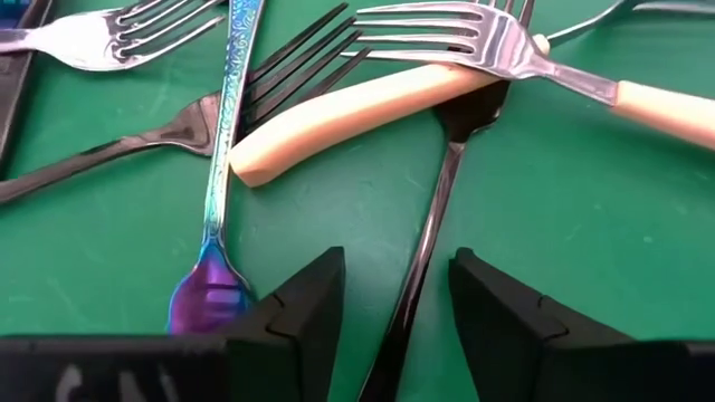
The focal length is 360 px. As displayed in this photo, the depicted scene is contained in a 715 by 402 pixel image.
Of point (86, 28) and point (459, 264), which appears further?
point (86, 28)

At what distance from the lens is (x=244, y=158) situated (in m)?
0.104

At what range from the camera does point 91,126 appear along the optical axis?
0.397 feet

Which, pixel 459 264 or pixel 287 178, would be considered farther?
pixel 287 178

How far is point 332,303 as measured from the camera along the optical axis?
0.286 ft

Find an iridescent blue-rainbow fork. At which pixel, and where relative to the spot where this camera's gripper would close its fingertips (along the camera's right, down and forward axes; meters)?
(225, 146), offset (-0.053, -0.036, 0.004)

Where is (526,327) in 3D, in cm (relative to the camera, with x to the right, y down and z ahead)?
(3.0, 2.3, 6.4)

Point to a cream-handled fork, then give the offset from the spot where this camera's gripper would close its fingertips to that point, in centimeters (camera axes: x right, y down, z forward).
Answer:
(369,102), offset (-0.8, -4.8, -0.2)

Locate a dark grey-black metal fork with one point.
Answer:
(430, 236)

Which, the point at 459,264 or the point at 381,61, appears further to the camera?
the point at 381,61

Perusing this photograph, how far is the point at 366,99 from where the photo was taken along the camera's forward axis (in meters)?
0.107

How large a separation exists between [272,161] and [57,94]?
0.085 m

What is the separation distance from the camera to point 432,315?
108 mm

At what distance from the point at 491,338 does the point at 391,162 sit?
0.207 feet

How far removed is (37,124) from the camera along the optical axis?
121 mm

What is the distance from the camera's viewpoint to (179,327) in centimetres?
9.9

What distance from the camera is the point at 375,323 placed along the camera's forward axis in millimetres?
107

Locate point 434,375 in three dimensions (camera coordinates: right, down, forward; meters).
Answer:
(0.021, 0.050, 0.103)

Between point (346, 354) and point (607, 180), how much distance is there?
0.103 metres

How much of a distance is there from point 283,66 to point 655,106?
0.389ft
